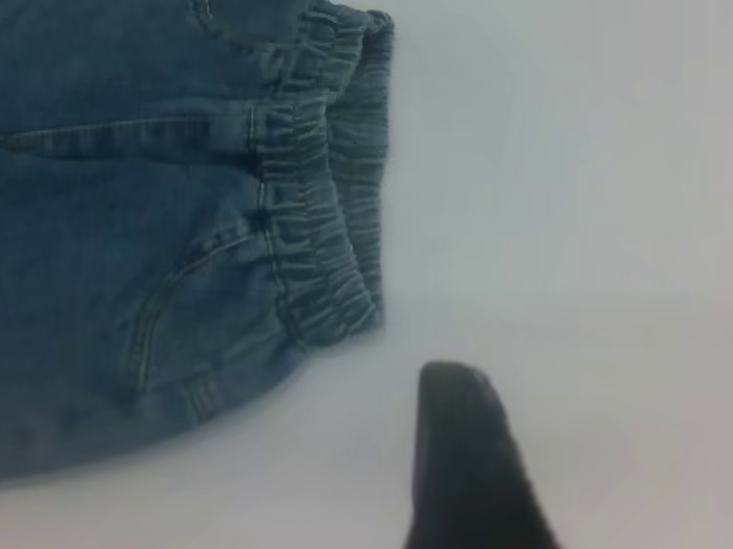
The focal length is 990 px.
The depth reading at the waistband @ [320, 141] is 52.3 centimetres.
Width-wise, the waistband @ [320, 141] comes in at 6.1 centimetres.
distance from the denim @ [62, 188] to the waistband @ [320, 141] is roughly 13.8 centimetres
